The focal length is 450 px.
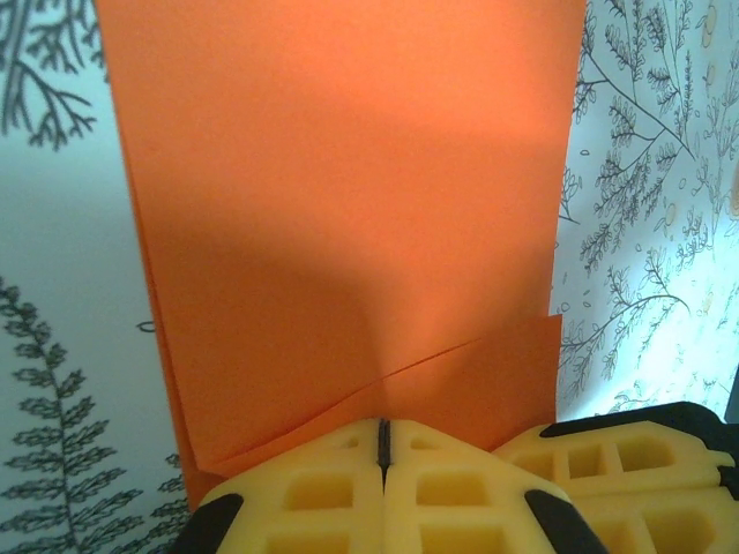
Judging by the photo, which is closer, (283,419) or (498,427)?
(283,419)

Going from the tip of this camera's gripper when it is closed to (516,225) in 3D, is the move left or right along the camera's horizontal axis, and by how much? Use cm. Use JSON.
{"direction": "right", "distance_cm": 3.2}

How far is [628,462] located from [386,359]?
0.065m

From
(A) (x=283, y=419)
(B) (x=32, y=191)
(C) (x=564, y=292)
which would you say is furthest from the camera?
(C) (x=564, y=292)

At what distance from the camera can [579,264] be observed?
13.5 centimetres

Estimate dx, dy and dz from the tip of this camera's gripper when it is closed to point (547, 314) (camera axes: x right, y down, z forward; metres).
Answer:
(0.046, -0.024, 0.030)

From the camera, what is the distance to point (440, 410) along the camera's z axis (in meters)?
0.103

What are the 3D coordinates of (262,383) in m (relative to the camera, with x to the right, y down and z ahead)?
(-0.018, 0.018, 0.074)

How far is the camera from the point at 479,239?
9.9cm

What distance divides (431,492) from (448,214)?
0.052 metres

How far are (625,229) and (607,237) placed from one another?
1.2 centimetres

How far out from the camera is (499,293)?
10.7 centimetres

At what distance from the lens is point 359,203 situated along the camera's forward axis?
7.8 cm

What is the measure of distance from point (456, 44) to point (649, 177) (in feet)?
0.356

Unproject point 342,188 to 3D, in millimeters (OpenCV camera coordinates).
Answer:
(-5, -15, 75)

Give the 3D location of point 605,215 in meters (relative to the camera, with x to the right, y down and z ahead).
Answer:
(0.073, -0.020, 0.140)

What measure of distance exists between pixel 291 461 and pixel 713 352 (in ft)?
0.947

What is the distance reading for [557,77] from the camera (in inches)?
4.08

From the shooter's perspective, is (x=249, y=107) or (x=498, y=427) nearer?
(x=249, y=107)

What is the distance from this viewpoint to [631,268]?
161mm

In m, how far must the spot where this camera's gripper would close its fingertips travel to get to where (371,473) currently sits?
0.025

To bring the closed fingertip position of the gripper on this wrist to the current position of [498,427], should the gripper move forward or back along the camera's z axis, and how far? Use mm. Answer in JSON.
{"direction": "forward", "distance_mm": 24}

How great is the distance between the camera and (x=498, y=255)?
104mm

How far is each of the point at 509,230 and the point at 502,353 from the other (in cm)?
3.1

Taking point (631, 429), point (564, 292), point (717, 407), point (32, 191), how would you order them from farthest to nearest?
point (717, 407) > point (564, 292) > point (631, 429) > point (32, 191)

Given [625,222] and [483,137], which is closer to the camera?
[483,137]

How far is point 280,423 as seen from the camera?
7.8 cm
